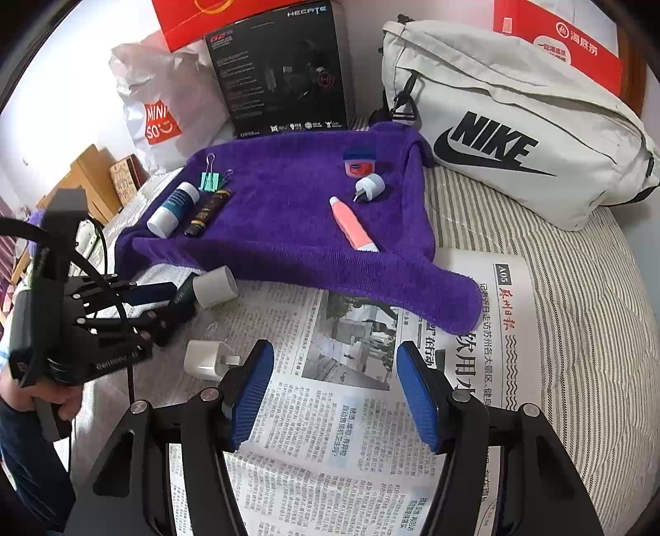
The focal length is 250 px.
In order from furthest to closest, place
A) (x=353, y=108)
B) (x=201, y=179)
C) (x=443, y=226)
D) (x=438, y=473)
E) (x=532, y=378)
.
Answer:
(x=353, y=108), (x=201, y=179), (x=443, y=226), (x=532, y=378), (x=438, y=473)

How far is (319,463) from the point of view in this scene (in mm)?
124

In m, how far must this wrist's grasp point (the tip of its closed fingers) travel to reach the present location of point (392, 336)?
0.060

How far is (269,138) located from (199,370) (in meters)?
0.309

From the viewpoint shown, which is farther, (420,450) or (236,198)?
(236,198)

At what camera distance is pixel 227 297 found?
0.639 feet

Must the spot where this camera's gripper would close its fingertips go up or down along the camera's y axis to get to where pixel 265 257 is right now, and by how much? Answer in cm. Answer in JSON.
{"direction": "up", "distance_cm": 5.5}

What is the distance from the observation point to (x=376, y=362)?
166 millimetres

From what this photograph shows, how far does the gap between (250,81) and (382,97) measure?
233 mm

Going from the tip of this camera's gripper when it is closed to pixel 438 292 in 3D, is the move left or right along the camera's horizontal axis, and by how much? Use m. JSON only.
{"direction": "right", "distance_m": 0.066}

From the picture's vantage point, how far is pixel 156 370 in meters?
0.175

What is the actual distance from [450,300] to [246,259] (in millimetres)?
157

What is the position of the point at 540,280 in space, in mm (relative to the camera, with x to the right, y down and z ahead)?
(189, -1, 180)

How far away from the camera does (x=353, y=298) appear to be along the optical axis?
0.195m

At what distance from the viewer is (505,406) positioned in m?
0.129

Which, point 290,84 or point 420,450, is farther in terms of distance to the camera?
point 290,84

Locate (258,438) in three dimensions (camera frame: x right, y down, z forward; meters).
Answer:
(-0.052, 0.105, 0.140)

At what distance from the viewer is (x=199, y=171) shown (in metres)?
0.325

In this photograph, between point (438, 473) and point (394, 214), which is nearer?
point (438, 473)

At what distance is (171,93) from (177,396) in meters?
0.413

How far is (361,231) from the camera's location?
0.211m

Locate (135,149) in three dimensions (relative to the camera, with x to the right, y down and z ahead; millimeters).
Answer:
(-439, -288, 369)

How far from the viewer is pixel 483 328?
6.39 inches

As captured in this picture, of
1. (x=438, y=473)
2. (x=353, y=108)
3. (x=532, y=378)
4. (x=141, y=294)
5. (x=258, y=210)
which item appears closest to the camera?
(x=438, y=473)

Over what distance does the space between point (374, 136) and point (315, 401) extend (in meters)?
0.295

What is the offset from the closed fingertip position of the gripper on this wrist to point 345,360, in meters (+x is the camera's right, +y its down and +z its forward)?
(0.006, 0.018, 0.040)

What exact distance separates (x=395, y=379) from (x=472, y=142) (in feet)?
0.814
